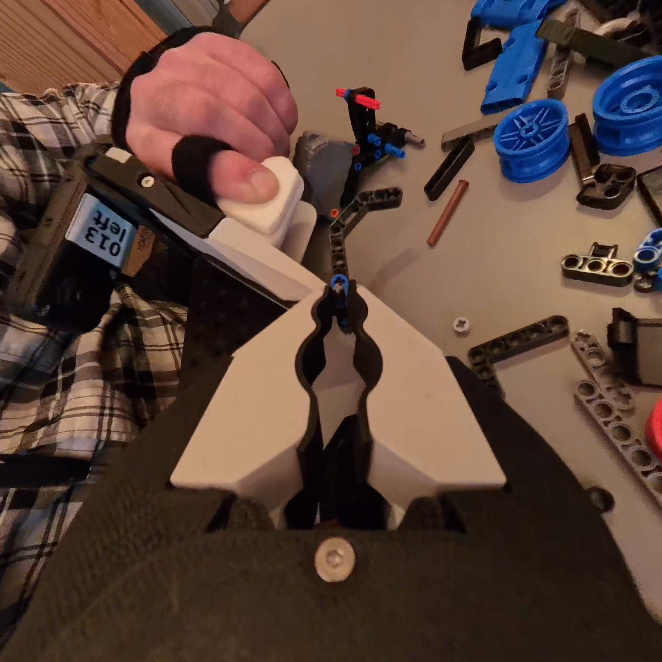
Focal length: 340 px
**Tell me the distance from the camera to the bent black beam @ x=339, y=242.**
15.5 cm

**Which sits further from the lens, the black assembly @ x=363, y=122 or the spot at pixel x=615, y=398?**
The black assembly @ x=363, y=122

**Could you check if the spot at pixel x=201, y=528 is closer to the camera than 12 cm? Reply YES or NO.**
YES

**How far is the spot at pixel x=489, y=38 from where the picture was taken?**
21.6 cm

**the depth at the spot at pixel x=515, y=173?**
16.5 cm

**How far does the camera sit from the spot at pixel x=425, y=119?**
22.4 cm

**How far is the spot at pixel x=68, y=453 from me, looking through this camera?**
23.1 cm

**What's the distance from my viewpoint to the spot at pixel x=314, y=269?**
23.2 cm

